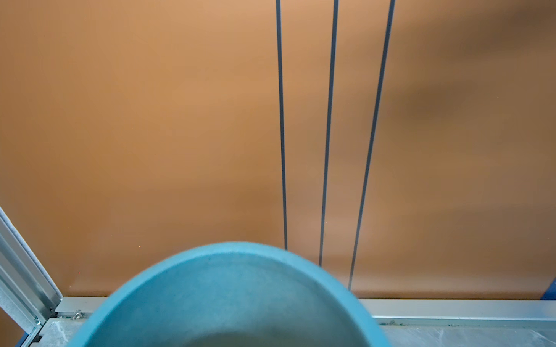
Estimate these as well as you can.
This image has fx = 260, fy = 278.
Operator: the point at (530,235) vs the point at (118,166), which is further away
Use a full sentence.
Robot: From the camera's viewpoint, the farther of the point at (530,235) and the point at (118,166) is the point at (530,235).
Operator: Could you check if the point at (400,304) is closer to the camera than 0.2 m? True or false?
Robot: false
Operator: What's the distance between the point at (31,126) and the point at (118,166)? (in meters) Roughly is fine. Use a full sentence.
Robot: The point at (118,166) lies at a distance from the point at (31,126) of about 0.08 m.
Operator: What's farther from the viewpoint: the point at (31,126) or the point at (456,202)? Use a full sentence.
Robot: Comparing the point at (456,202) and the point at (31,126), the more distant object is the point at (456,202).
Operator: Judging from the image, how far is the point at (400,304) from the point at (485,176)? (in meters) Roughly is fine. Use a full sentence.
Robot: Measured in 3D, the distance from the point at (400,304) to the point at (485,176) is 0.15 m.
